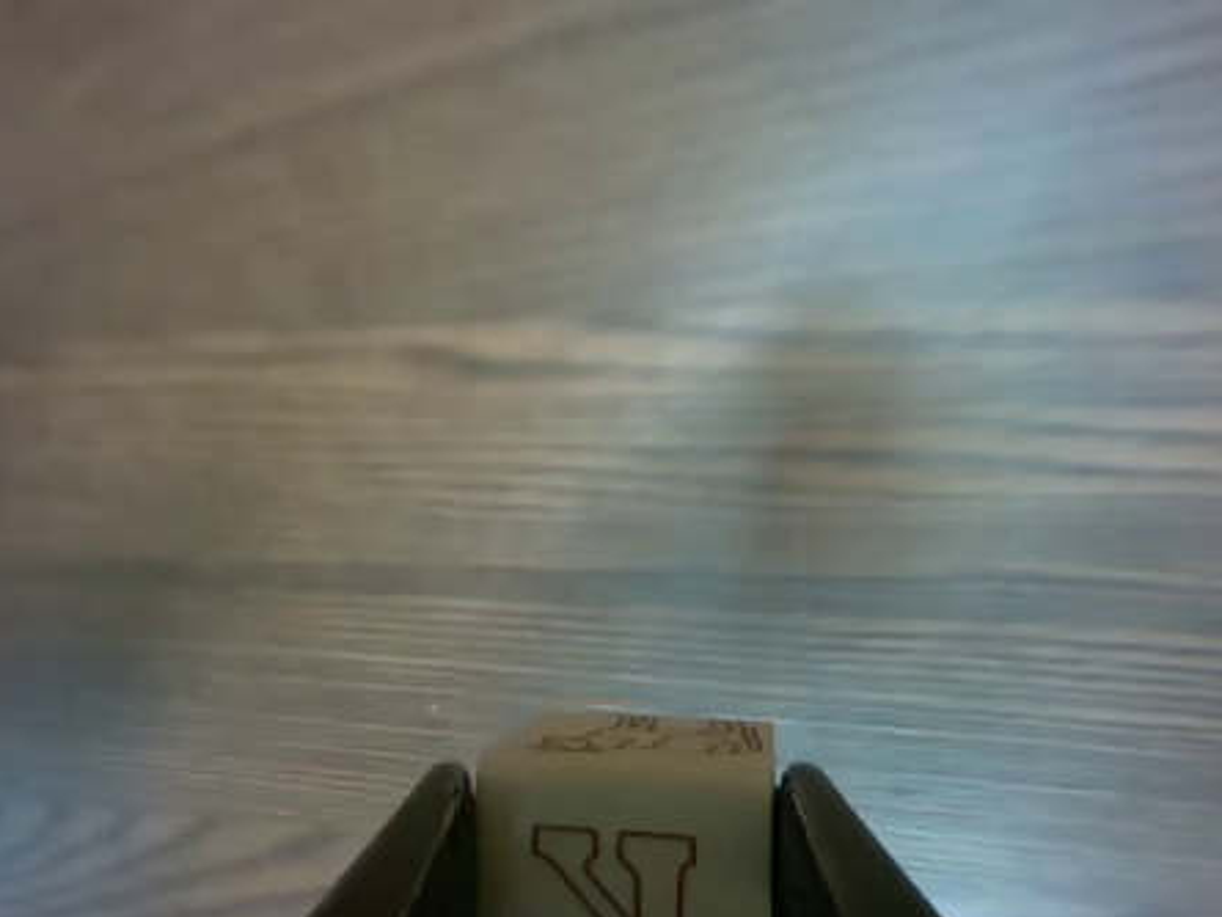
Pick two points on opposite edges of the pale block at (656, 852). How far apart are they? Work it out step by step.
Physical size ≈ 2.8 cm
Edge pixels: (480, 852), (769, 852)
Apparent size = 769 - 480 = 289 px
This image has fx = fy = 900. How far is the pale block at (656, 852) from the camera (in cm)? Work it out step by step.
Distance = focal length · physical size / apparent size = 900 · 2.8 / 289 = 8.7 cm
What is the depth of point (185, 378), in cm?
28.6
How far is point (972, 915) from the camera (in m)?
0.247
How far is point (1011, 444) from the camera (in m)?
0.228
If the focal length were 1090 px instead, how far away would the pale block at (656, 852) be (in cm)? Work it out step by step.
Distance = focal length · physical size / apparent size = 1090 · 2.8 / 289 = 10.6 cm
